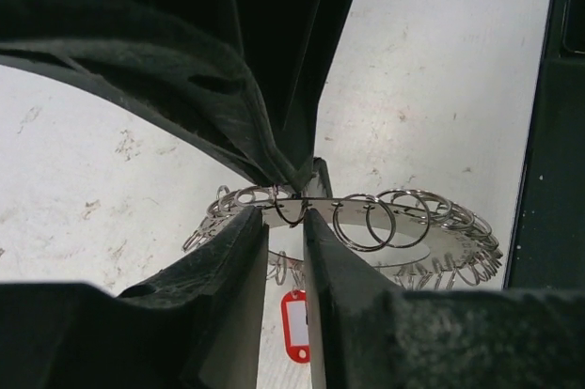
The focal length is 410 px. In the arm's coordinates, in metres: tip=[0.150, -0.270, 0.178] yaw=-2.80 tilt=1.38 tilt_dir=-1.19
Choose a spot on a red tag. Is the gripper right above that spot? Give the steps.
Red tag: pixel (293, 302)
Where the gripper would land: (281, 214)
Gap right in the picture ≈ -0.033 m, ignoring height (the point only appears right of the landing spot because of the viewpoint)
Gap up in the picture ≈ 0.000 m
Picture right, in the arm's axes = (cos(yaw), sin(yaw)) = (cos(-2.80), sin(-2.80)) = (-0.942, -0.335)
Picture up, in the arm's axes = (-sin(yaw), cos(yaw)) = (0.335, -0.942)
Move = gap right × picture right + gap up × picture up = -0.033 × (-0.942, -0.335) + 0.000 × (0.335, -0.942) = (0.031, 0.011) m
New position = tip + move = (0.150, -0.270) + (0.031, 0.011) = (0.181, -0.259) m
Distance to move = √(0.031² + 0.011²) = 0.033 m
Lined up (within 0.02 m)? 0.033 ≥ 0.02, so no
